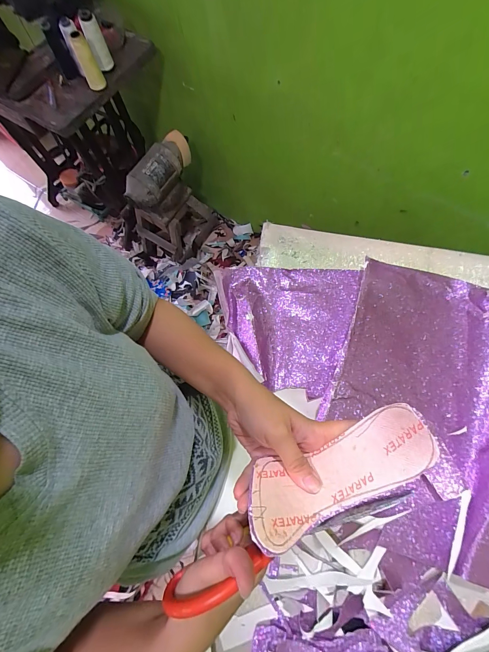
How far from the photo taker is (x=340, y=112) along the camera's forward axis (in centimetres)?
94.1

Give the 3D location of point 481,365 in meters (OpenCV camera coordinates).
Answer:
(0.415, 0.069, 0.520)

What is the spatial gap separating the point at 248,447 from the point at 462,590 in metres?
0.450

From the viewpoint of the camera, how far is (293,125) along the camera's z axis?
1.039 m

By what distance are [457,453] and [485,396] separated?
109mm

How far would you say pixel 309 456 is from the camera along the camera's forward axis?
263 millimetres

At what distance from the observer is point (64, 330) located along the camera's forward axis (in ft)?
0.693

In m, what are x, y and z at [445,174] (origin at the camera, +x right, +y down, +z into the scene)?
(0.490, -0.370, 0.724)

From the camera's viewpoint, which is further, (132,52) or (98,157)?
(98,157)

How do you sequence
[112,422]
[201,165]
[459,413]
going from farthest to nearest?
1. [201,165]
2. [459,413]
3. [112,422]

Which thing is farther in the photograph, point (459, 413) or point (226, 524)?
point (459, 413)

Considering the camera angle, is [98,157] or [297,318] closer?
[297,318]

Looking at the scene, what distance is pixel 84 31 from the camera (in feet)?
2.517

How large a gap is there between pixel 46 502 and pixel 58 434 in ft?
0.138

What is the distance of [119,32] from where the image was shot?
2.957ft

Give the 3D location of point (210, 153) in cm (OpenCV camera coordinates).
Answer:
(-15.0, -76.6, 132.1)

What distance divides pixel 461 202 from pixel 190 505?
902mm

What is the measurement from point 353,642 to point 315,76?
1.206 meters

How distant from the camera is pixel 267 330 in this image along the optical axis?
0.570 meters

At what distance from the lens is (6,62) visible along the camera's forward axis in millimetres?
867

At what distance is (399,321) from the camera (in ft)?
1.734

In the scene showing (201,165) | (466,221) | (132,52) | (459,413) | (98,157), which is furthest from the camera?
(201,165)

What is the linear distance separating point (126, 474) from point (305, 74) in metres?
1.042
